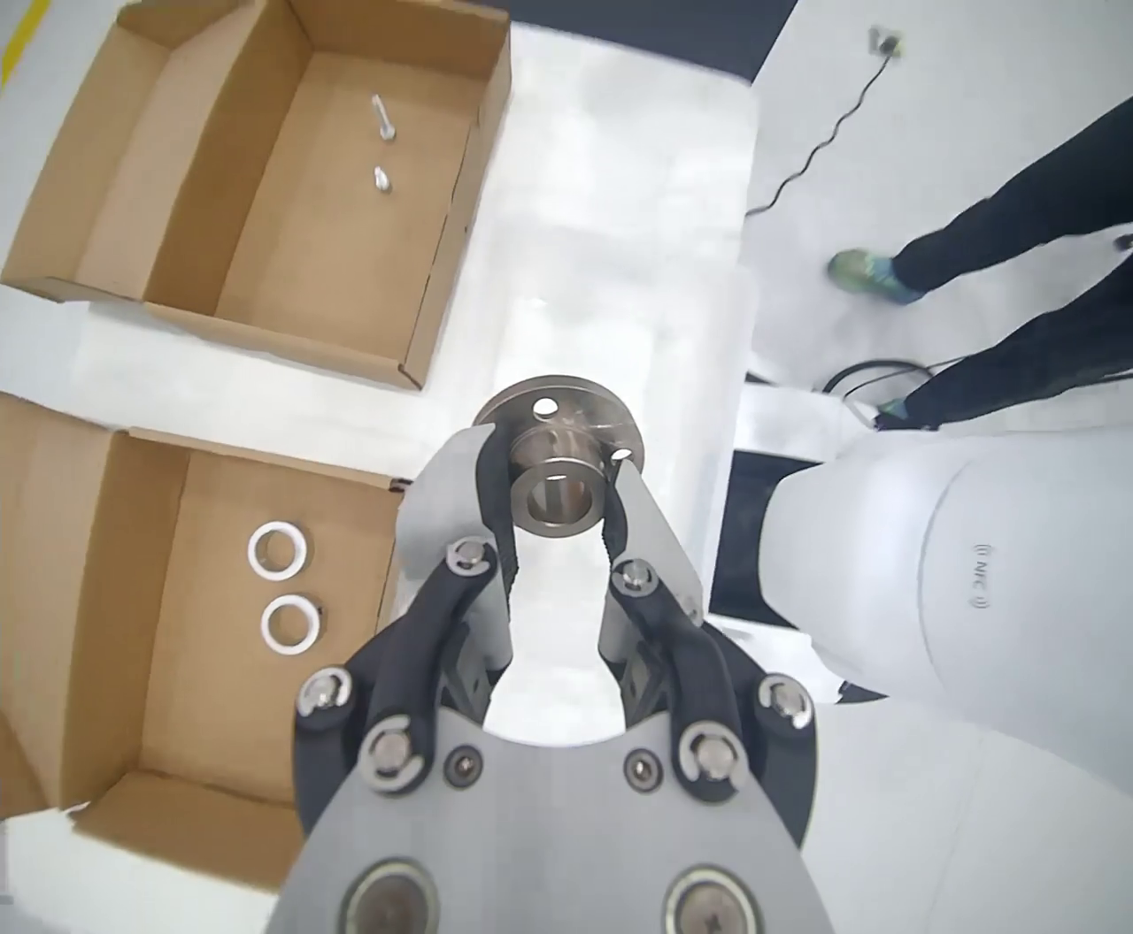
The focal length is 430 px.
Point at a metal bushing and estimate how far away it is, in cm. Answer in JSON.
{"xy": [568, 429], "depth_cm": 12.3}
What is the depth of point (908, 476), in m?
0.302
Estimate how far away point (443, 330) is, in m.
0.382
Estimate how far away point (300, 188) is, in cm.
37.7
